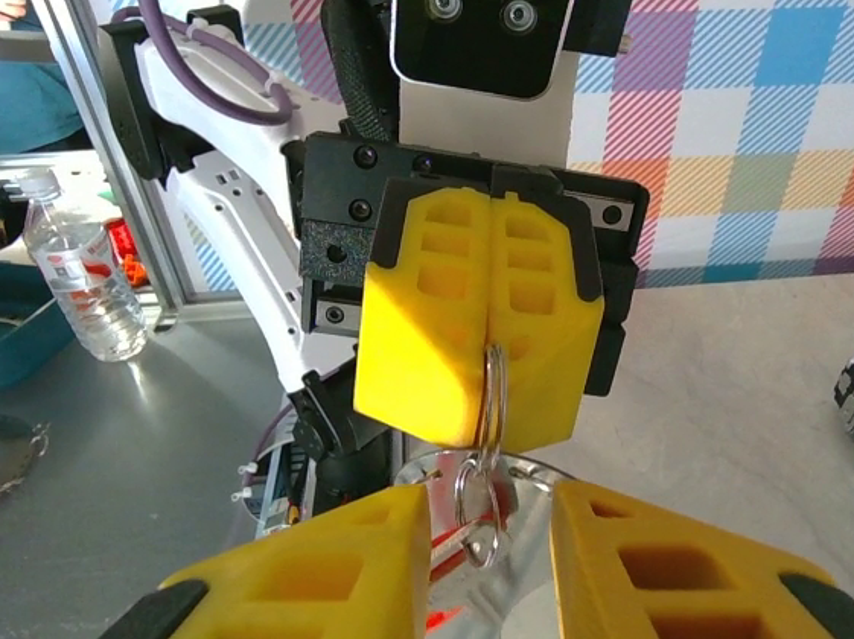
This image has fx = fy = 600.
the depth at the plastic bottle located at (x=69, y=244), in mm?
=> about 609 mm
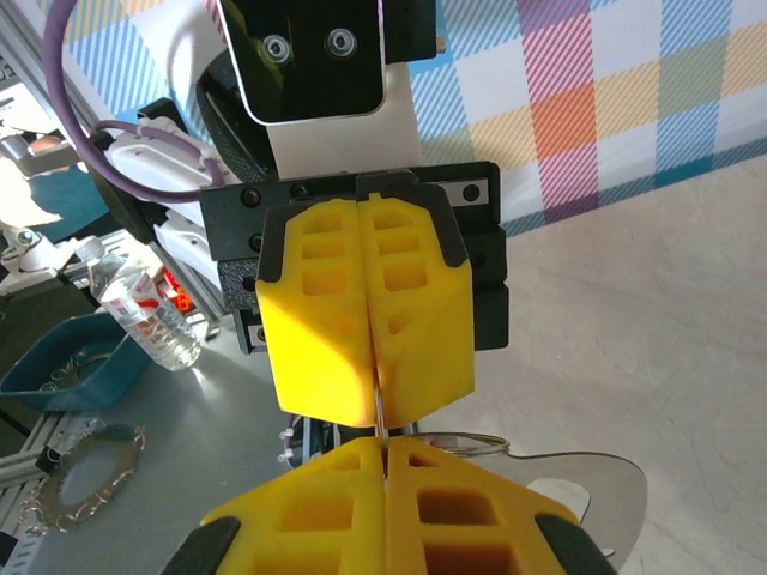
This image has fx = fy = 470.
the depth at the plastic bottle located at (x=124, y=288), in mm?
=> about 622 mm
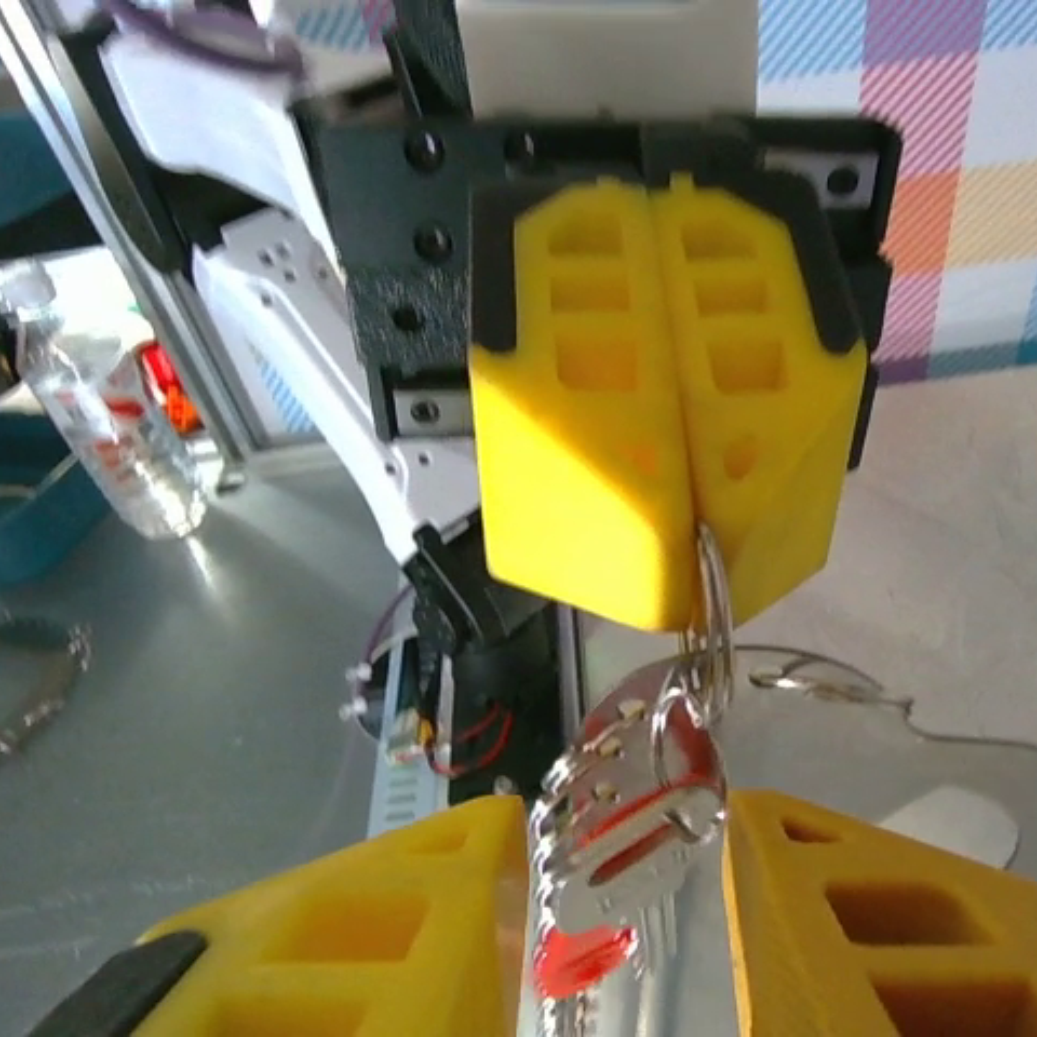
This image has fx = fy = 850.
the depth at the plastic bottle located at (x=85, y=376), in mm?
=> about 606 mm
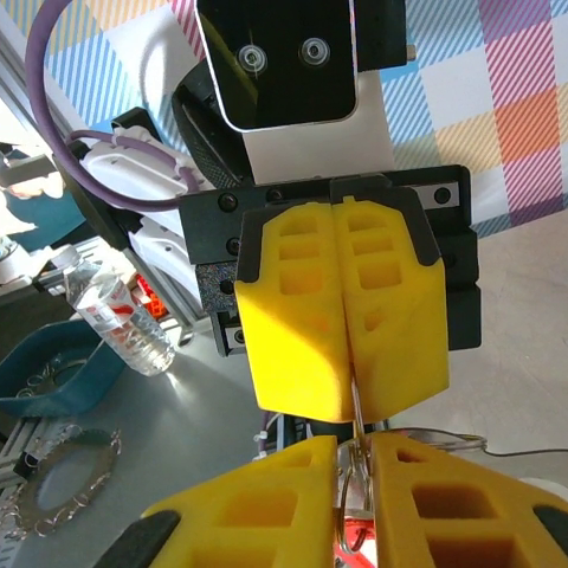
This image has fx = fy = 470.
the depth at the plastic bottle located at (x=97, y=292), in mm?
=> about 631 mm
